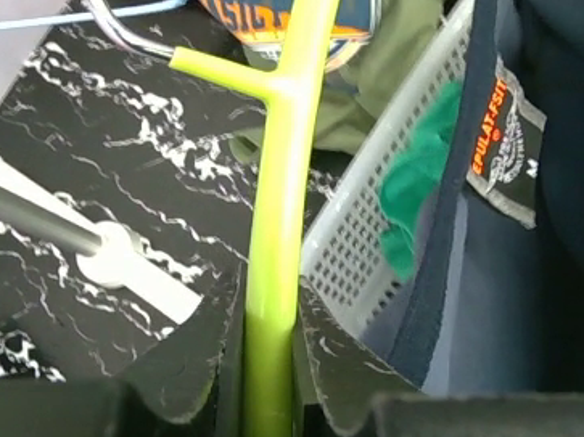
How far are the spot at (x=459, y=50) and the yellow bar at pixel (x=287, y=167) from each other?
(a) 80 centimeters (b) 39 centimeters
b
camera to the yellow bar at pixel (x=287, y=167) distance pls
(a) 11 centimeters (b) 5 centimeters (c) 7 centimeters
a
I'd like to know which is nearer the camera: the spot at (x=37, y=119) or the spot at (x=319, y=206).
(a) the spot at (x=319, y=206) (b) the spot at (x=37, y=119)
a
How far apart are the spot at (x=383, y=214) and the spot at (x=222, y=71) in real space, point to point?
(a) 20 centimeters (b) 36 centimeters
b
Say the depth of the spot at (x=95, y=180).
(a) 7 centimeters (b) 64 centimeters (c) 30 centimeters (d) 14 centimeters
b
